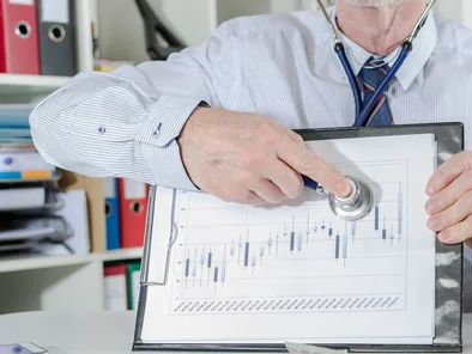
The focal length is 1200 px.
the striped dress shirt at (x=324, y=97) depth value: 1.52 metres.
the stethoscope chest piece at (x=352, y=201) depth from viewpoint: 1.12 metres.
farther of the shirt cuff at (x=167, y=141) and the surface at (x=6, y=40): The surface at (x=6, y=40).
the surface at (x=6, y=34) vs the clipboard at (x=441, y=278) closest: The clipboard at (x=441, y=278).
depth of the surface at (x=333, y=250): 1.13 metres.
the surface at (x=168, y=168) observed depth: 1.20 metres.
